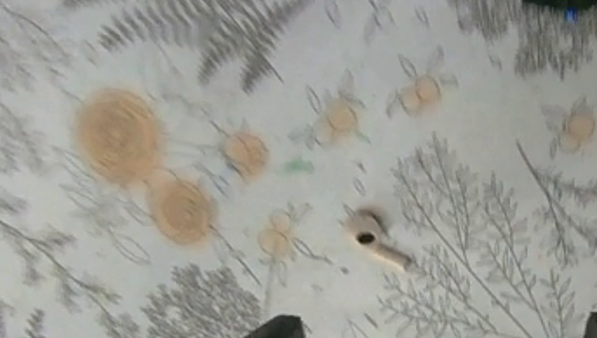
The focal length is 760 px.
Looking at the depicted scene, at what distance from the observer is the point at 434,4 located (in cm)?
29.0

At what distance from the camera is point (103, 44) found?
1.110 ft

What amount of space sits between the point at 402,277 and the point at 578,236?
2.91 inches

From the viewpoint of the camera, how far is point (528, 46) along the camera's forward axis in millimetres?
280

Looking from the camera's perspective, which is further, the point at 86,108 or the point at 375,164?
the point at 86,108

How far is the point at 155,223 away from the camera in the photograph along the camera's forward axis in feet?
1.12

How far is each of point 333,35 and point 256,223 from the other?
0.08 metres

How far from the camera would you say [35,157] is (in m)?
0.36

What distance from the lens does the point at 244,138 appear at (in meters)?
0.32

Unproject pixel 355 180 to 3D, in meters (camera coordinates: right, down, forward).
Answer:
(0.024, 0.005, 0.310)

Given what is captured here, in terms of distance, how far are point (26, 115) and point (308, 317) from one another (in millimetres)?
150

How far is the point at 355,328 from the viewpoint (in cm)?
31.8

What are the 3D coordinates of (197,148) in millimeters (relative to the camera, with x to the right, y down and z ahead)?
(-40, -8, 331)

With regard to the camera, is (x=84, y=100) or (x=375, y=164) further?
(x=84, y=100)

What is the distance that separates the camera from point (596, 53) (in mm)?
271

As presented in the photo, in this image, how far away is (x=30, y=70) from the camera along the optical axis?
352 millimetres

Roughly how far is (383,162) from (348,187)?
0.059 ft

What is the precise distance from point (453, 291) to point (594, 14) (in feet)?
0.40

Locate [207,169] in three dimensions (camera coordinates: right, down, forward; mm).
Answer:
(-36, 1, 331)

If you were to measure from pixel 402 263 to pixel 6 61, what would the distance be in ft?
0.62
